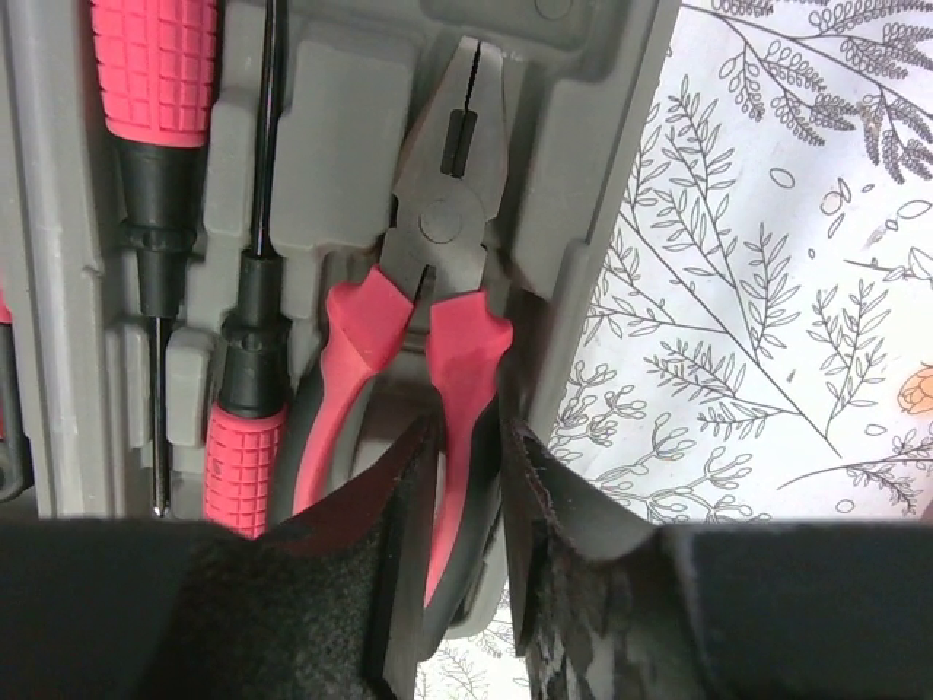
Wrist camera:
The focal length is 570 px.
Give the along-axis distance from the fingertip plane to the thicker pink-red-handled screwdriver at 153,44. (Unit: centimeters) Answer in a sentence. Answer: The fingertips would draw even with the thicker pink-red-handled screwdriver at 153,44 after a forward move of 3.6 cm.
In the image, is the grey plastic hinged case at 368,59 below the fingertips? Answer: Nope.
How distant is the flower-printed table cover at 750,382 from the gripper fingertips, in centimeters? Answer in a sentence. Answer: The gap between the jaw tips and the flower-printed table cover at 750,382 is about 9.0 cm.
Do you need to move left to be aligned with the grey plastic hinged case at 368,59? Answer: Yep
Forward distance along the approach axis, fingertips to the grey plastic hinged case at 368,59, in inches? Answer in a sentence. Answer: Along where the gripper points, the separation between its tips and the grey plastic hinged case at 368,59 is 1.7 in.
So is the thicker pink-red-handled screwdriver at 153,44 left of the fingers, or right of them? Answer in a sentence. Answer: With respect to the fingers, the thicker pink-red-handled screwdriver at 153,44 is located on the left.
